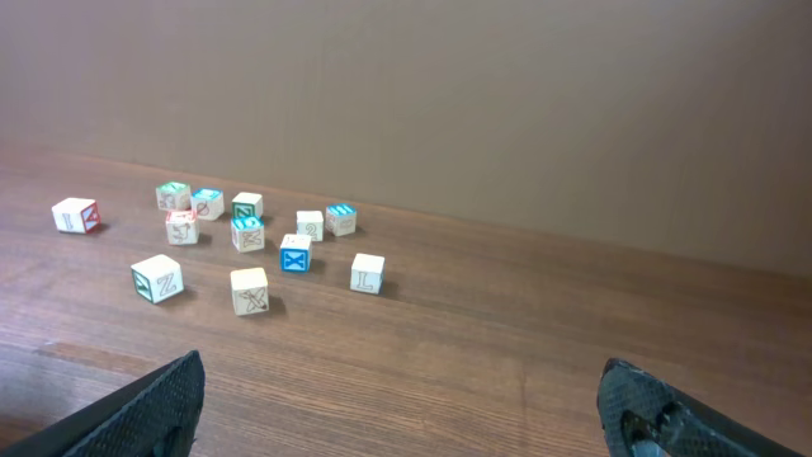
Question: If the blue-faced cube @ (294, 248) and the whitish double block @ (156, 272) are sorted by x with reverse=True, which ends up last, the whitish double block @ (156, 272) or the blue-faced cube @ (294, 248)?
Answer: the whitish double block

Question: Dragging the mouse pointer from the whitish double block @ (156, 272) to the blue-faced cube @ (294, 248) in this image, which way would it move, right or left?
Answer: right

